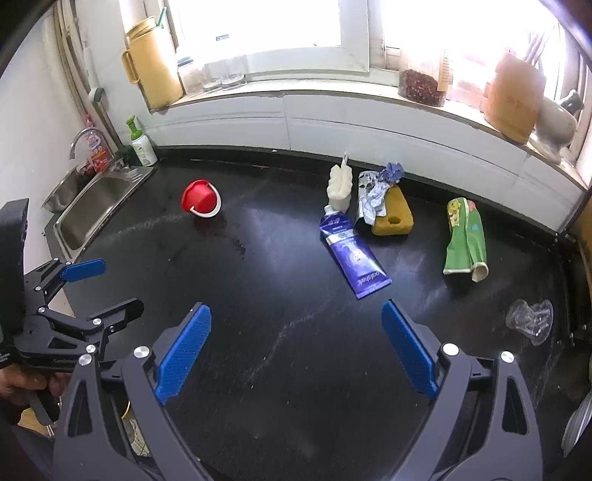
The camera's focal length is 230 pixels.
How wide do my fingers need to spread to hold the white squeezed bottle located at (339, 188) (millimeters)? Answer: About 38 millimeters across.
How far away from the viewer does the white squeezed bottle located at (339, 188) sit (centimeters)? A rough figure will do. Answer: I'd say 34 centimeters.
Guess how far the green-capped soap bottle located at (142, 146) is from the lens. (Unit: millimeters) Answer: Depth: 544 millimeters.
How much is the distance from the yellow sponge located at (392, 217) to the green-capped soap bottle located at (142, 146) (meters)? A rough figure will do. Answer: I'd say 0.72 meters.
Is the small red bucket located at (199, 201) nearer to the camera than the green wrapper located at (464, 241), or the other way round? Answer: The green wrapper.
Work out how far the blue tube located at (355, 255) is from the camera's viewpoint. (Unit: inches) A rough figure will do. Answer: That's 12 inches.
